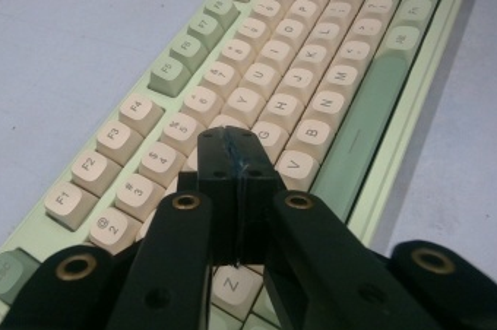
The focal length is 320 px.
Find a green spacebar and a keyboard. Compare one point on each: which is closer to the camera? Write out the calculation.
Green spacebar: at (339, 178), depth ≈ 13.2 cm
Keyboard: at (307, 72), depth ≈ 16.1 cm
Compare the depths: 13.2 < 16.1
Closer to the camera: green spacebar
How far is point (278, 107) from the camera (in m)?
0.153
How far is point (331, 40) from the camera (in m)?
0.169
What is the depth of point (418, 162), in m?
0.157
